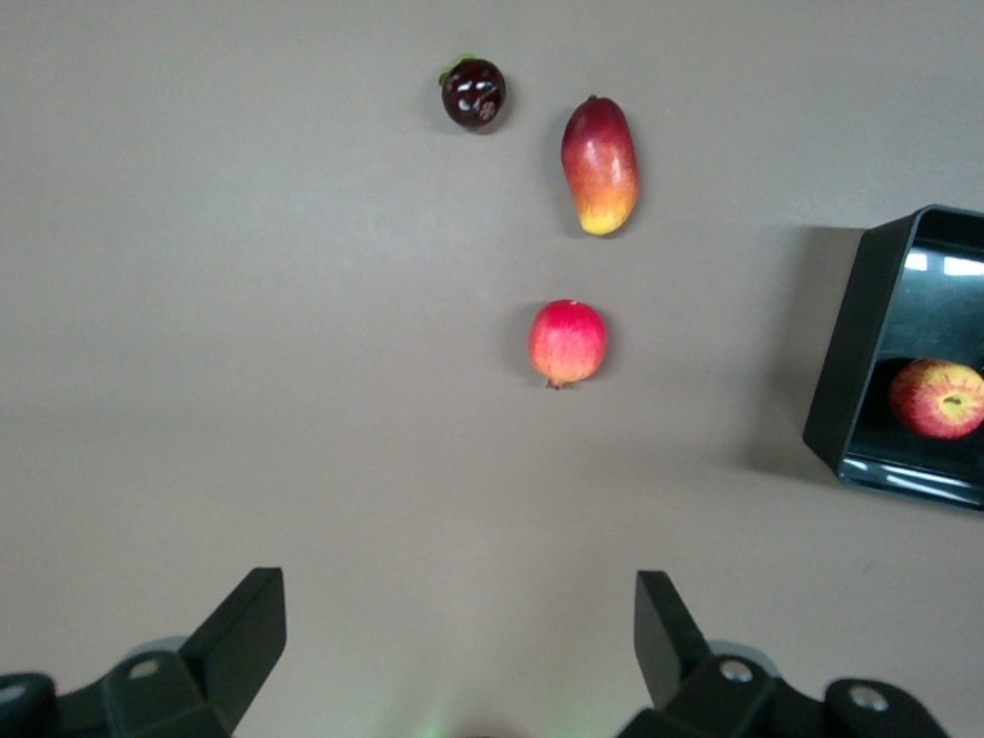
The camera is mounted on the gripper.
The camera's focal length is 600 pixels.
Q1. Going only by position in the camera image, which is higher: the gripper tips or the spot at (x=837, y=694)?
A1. the gripper tips

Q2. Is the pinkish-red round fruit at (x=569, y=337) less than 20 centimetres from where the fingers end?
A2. no

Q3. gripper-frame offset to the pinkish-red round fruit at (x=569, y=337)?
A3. right: 7.6 centimetres, up: 6.3 centimetres, forward: 39.3 centimetres

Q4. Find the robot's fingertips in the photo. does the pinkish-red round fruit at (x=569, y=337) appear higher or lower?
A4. higher

